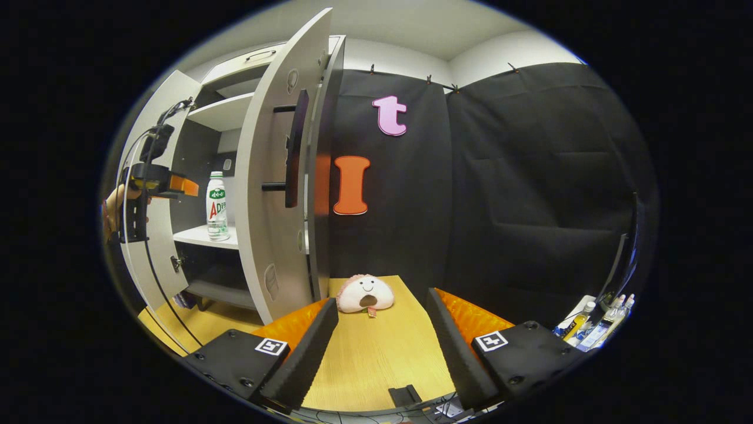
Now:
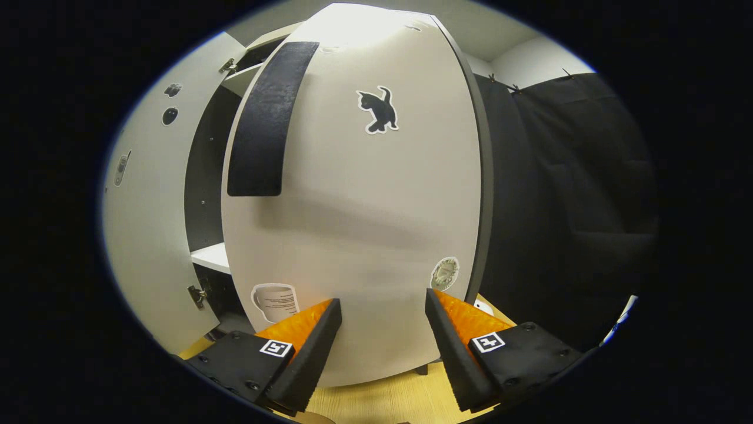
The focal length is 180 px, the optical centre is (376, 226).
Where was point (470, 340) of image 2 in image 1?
on the gripper
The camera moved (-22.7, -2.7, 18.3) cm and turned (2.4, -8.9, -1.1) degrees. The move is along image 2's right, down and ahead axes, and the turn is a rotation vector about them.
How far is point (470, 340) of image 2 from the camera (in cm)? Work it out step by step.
Match in image 1: it moves with the camera, so can't triangulate
Estimated depth ~ 6.3 cm
